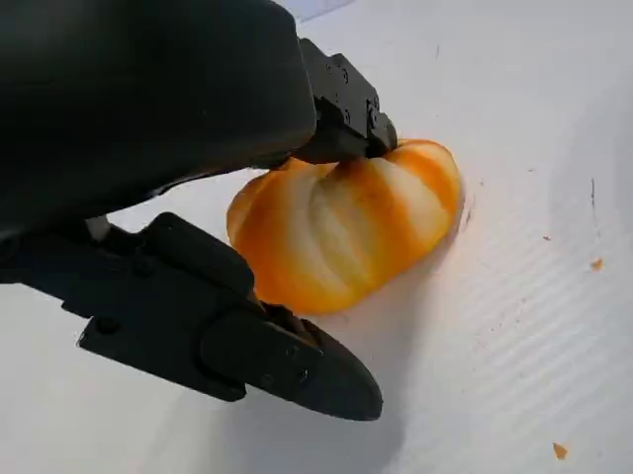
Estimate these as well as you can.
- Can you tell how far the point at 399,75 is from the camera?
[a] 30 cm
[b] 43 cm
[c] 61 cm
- a
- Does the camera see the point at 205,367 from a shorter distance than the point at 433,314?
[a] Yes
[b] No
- a
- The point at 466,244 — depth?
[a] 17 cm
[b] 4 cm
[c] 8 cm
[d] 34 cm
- a
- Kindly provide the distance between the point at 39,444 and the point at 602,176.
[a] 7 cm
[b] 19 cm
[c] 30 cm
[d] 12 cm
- c
